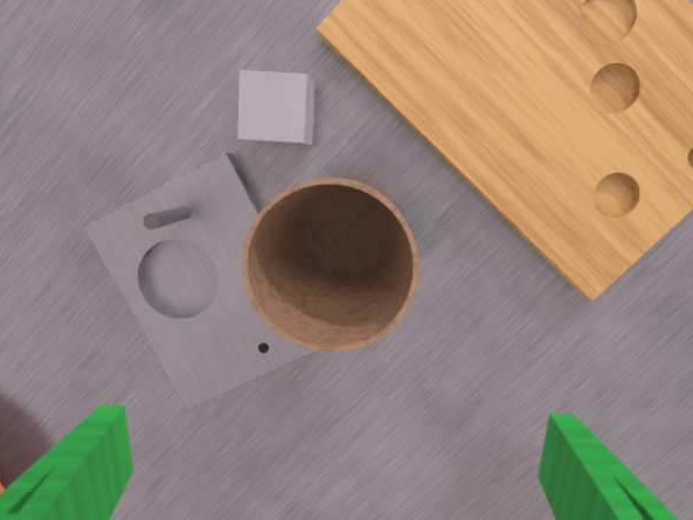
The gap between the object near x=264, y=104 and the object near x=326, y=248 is 2.2 cm.
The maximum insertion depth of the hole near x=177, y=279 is 0.8 cm.
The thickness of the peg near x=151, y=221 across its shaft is 0.7 cm.
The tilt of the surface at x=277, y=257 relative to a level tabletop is 85°.
